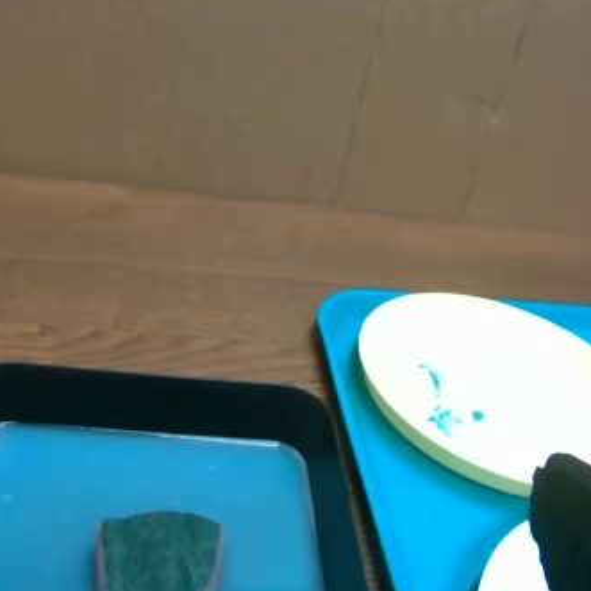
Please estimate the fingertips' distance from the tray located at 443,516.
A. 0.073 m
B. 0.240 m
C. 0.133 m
B
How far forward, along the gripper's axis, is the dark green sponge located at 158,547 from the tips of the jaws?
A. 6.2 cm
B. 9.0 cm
B
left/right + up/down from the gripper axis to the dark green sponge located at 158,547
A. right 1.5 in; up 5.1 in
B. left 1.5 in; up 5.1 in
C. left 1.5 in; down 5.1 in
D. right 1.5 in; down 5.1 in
C
